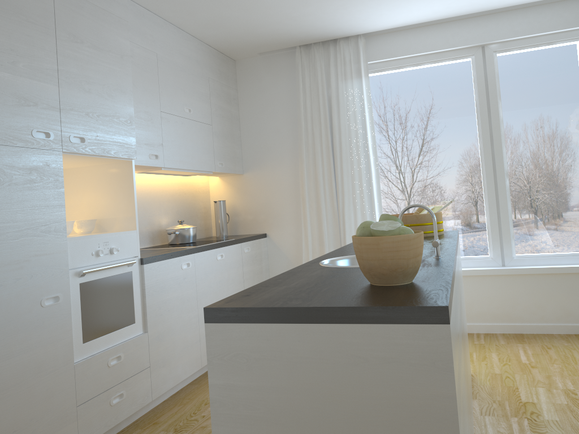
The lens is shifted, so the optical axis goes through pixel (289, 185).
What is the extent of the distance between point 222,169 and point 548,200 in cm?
281

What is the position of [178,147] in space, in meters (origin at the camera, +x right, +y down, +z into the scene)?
(-0.86, -0.29, 3.88)

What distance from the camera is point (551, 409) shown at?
2681mm

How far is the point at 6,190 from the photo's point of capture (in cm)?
216

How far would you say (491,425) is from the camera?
2.55 meters

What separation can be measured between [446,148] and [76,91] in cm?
312

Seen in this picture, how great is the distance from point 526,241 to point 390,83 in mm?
1812

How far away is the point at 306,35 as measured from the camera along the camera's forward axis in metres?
4.47

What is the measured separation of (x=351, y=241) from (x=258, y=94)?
1712 millimetres

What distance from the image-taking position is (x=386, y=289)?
1349 mm

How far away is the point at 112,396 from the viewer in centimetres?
267

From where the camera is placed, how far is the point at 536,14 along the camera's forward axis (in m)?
4.15

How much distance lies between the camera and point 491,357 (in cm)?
359

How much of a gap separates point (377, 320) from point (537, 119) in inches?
146

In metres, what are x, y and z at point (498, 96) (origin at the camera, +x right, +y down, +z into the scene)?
(1.80, -0.76, 4.31)

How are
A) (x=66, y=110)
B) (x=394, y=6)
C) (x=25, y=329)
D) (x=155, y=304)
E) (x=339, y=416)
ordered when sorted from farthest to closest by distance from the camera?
(x=394, y=6)
(x=155, y=304)
(x=66, y=110)
(x=25, y=329)
(x=339, y=416)

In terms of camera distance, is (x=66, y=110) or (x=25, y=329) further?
(x=66, y=110)

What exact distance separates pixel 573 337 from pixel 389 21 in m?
2.95

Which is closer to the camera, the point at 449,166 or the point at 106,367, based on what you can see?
the point at 106,367

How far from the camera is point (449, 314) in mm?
1085

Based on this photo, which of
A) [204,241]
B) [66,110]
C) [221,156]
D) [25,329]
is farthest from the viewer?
[221,156]

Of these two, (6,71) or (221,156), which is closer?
(6,71)

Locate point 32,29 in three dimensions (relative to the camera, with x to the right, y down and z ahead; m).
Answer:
(-1.21, -0.74, 2.37)
